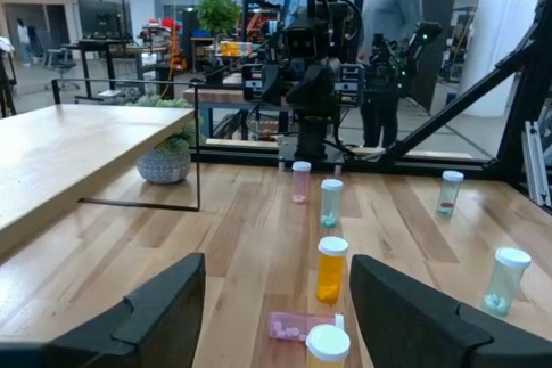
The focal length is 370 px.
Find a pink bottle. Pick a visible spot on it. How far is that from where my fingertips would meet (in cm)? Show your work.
Where the fingertips would meet: pixel (286, 272), depth ≈ 11.0 cm
Pink bottle: pixel (301, 166), depth ≈ 55.5 cm
Forward = object depth - fingertip depth = 55.5 - 11.0 = 44.5 cm
Right of the fingertips ≈ 6.4 cm
Down from the fingertips ≈ -8.1 cm
Total distance = √(forward² + right² + down²) = √(44.5² + 6.4² + (-8.1)²) = 45.7 cm
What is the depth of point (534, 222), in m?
0.531
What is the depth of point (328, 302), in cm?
36.2
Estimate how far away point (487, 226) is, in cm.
51.7
